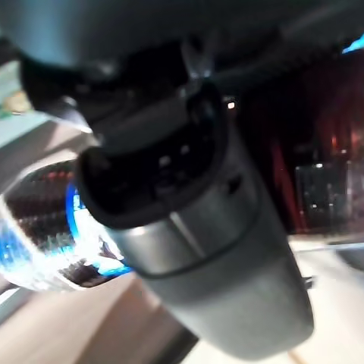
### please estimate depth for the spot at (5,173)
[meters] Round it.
0.71 metres

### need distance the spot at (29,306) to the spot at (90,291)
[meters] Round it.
0.19 metres

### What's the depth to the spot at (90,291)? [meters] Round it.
0.82 metres

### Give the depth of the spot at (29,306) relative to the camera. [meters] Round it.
0.66 metres

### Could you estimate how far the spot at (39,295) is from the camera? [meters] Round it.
0.69 metres

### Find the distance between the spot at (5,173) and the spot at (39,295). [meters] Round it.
0.34 metres

